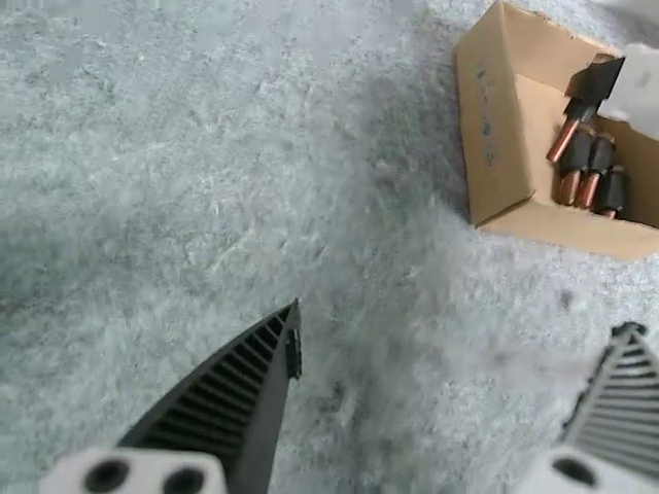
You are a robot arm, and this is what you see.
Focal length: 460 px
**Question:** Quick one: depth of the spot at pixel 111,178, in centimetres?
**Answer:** ~22 centimetres.

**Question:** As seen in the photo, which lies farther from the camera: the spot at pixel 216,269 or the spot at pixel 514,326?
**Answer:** The spot at pixel 514,326.

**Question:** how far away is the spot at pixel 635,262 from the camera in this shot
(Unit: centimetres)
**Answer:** ~36 centimetres.

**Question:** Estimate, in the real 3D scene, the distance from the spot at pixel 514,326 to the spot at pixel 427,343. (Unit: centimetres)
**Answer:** ~7 centimetres.

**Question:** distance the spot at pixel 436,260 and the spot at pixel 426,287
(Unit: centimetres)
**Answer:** ~2 centimetres.

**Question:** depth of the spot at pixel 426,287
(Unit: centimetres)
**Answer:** ~27 centimetres.

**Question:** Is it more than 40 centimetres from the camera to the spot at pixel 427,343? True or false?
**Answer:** False.

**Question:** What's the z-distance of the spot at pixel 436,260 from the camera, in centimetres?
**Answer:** ~28 centimetres.

